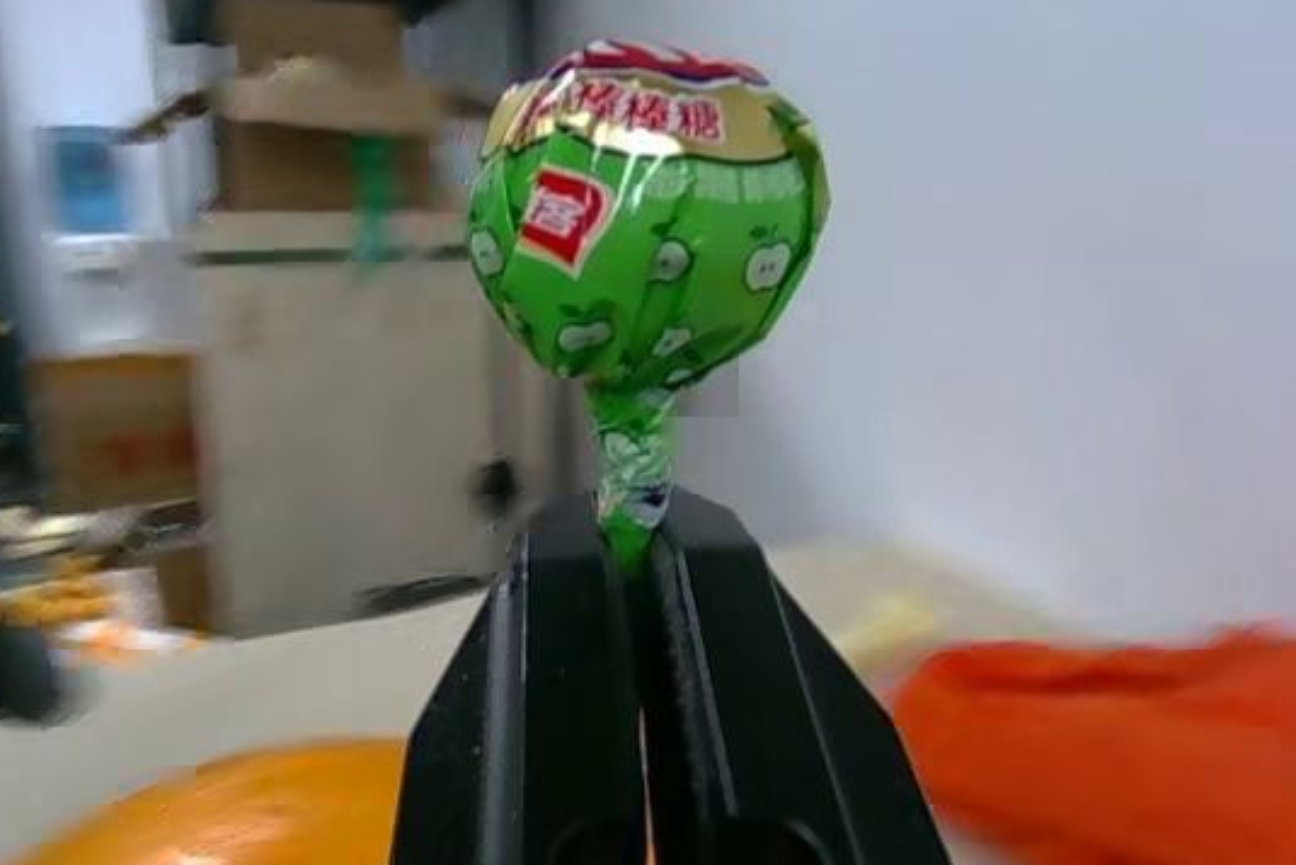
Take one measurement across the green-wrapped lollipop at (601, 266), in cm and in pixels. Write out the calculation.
Actual size ≈ 3.0 cm
Opposite edges: (471, 192), (748, 349)
Apparent size = √((748 - 471)² + (349 - 192)²) = 318 px
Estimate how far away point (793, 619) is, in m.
0.074
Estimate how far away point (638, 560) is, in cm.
8.6
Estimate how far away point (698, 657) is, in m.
0.069
